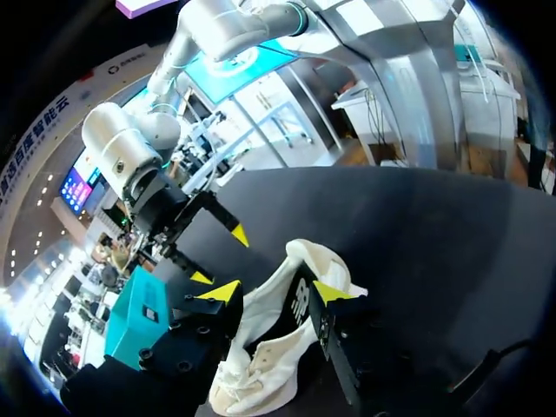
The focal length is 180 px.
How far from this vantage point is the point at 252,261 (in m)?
0.40

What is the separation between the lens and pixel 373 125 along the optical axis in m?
0.90

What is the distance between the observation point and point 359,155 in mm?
1707

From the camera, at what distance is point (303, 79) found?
1473 millimetres

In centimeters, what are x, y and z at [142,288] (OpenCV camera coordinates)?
(-44.1, 25.1, 45.0)

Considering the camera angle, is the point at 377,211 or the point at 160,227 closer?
the point at 160,227

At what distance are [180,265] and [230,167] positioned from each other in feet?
10.72

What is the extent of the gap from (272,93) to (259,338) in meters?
3.68

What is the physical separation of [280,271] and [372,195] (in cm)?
23.1

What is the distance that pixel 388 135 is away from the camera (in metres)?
0.88

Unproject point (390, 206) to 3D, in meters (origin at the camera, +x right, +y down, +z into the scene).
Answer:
(0.198, -0.011, 0.276)

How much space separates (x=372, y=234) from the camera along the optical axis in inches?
10.49

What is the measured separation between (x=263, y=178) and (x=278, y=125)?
9.005 ft

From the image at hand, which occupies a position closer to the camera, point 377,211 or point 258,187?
point 377,211

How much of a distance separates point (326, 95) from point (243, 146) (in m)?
3.16

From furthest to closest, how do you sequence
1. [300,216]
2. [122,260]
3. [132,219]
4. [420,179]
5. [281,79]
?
[122,260]
[281,79]
[300,216]
[420,179]
[132,219]

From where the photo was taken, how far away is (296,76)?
1.44m

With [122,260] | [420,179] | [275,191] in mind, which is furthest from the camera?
[122,260]

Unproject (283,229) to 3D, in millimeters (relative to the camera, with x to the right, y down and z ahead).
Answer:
(16, 39, 416)

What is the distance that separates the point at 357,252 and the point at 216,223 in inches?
21.72

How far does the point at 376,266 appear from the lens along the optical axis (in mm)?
227

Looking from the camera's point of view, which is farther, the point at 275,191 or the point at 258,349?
the point at 275,191

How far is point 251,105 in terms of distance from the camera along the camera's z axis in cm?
360.5
